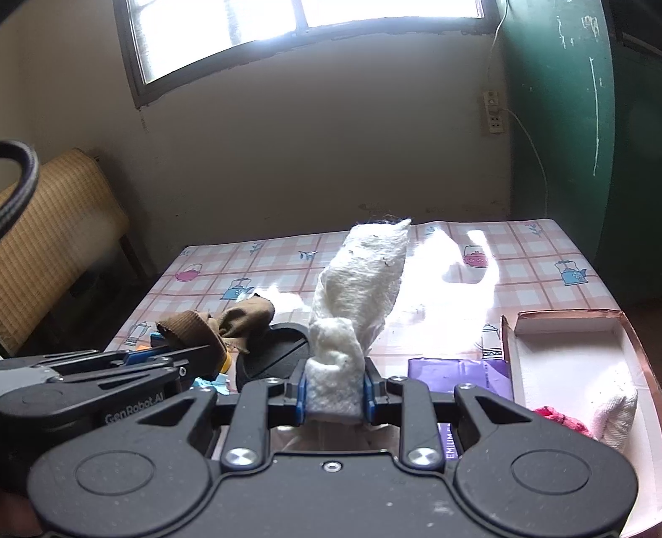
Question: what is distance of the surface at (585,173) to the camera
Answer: approximately 57 cm

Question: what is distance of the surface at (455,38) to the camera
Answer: approximately 80 cm

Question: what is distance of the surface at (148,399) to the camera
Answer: approximately 10 cm

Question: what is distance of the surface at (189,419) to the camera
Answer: approximately 7 cm

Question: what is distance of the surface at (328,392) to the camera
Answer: approximately 10 cm

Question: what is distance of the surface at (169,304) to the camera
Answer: approximately 55 cm

